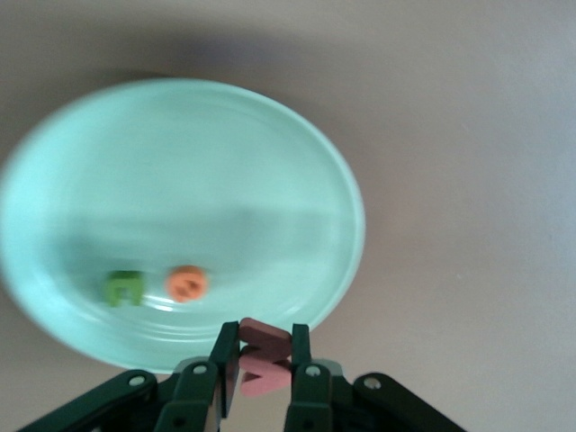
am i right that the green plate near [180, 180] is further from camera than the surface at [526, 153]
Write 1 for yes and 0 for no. 0
